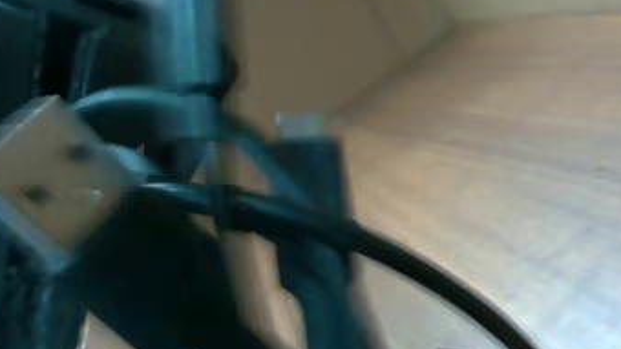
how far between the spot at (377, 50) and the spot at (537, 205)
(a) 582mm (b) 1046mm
a
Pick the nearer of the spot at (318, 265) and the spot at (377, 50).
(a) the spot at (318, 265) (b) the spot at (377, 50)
a
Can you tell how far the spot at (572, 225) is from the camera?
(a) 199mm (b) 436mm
b
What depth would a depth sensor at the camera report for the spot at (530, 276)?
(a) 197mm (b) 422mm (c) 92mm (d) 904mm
b
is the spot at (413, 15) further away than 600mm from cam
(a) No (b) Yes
b
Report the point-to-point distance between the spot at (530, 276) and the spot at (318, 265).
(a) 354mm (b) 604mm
a
